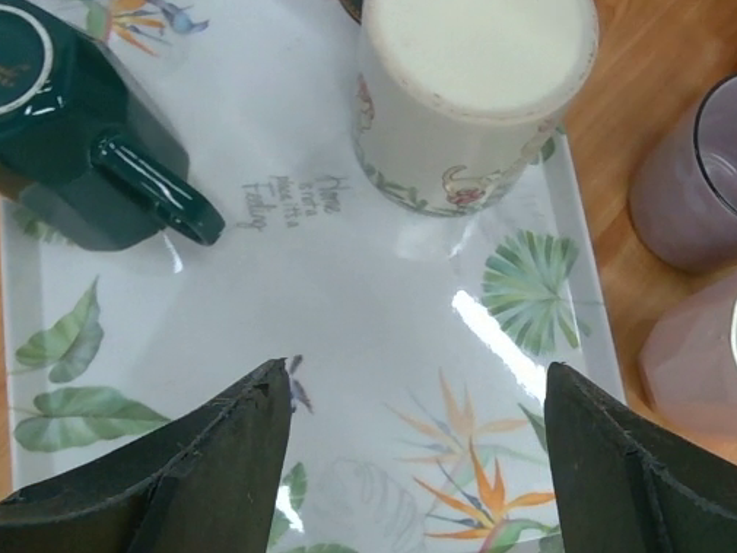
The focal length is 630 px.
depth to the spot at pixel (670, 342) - 29.5 cm
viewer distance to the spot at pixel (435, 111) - 25.9 cm
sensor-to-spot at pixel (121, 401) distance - 33.1 cm
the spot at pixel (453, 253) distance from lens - 35.5 cm
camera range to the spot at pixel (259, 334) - 34.0 cm
